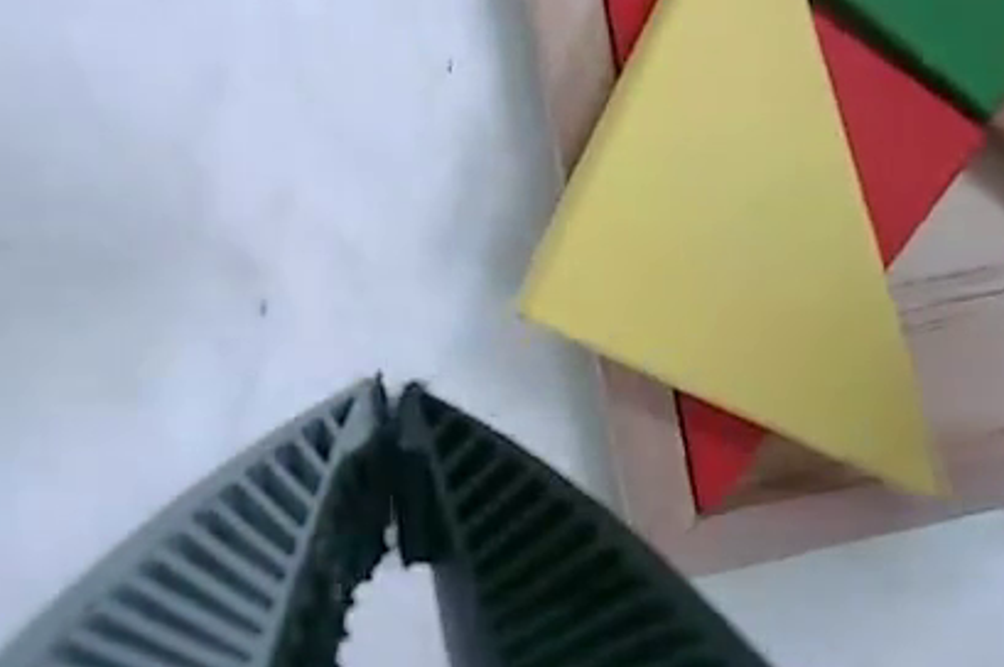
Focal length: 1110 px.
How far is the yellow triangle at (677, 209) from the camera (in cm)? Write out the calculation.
True span ≈ 4.3 cm
Edge pixels: (534, 251), (853, 160)
Span in the image = √((853 − 534)² + (251 − 160)²) = 332 px
Distance = focal length × true span ÷ span in the image = 1110 × 4.3 ÷ 332 = 14.4 cm
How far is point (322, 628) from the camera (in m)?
0.101
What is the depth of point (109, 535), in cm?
16.4
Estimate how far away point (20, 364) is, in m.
0.156
